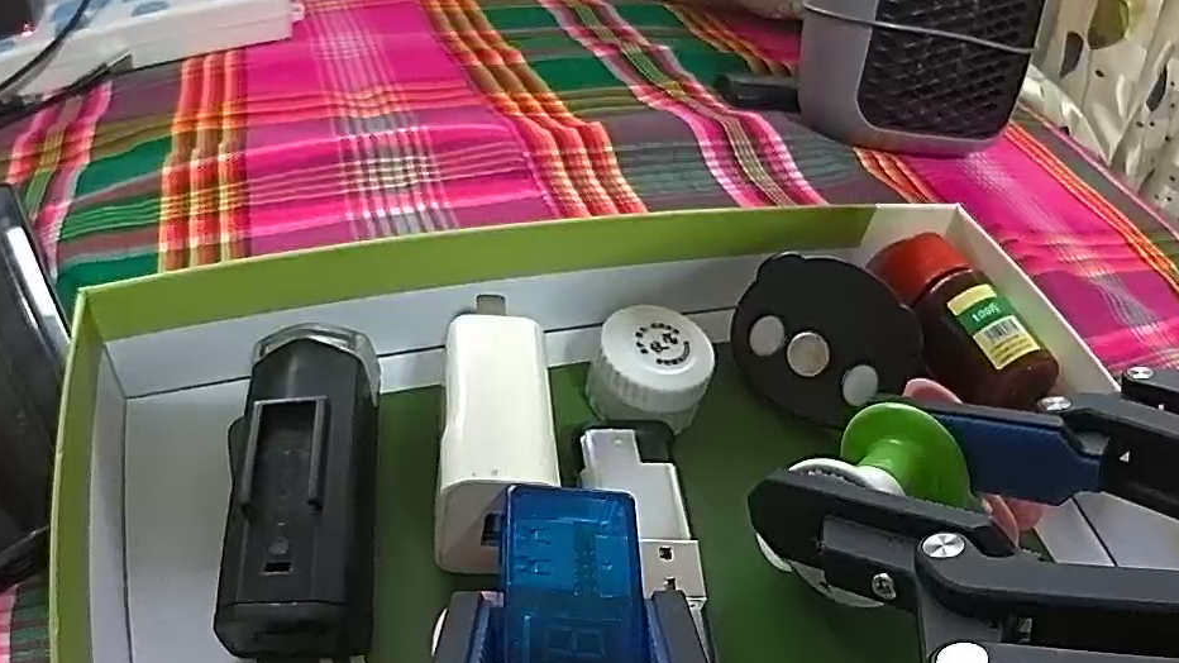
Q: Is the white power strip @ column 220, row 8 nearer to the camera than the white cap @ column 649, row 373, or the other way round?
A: The white cap
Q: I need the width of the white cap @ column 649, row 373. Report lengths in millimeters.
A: 26 millimeters
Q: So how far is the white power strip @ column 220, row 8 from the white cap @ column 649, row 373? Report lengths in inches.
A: 11.6 inches
